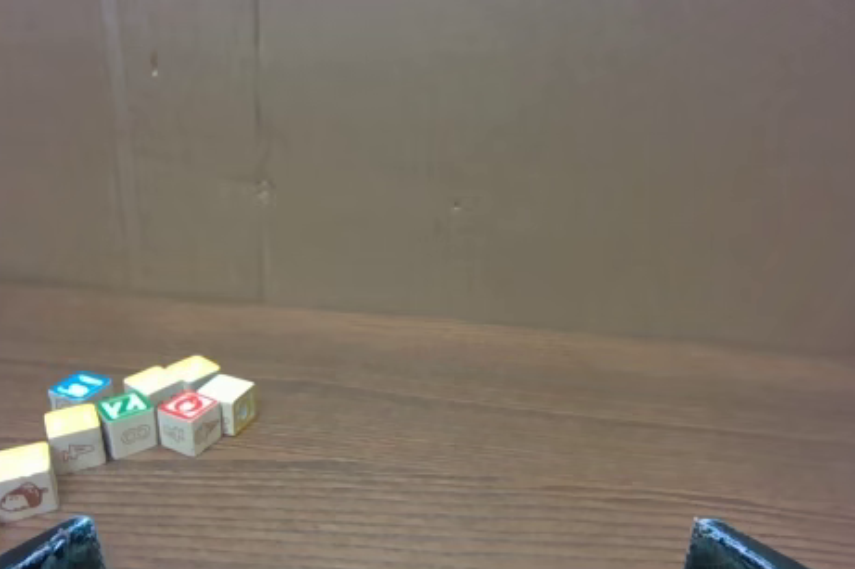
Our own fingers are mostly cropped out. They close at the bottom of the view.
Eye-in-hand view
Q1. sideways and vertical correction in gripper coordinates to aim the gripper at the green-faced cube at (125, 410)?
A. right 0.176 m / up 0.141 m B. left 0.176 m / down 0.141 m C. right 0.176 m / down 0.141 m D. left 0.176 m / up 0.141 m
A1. B.

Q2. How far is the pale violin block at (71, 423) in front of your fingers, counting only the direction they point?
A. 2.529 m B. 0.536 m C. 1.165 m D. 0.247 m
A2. D.

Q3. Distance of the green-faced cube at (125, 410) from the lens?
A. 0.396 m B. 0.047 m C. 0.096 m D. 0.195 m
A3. A.

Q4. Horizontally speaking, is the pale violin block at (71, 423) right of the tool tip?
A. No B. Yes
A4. A.

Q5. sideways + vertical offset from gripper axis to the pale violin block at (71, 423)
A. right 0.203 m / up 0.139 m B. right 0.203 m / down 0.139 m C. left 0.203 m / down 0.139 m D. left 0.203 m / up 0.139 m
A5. C.

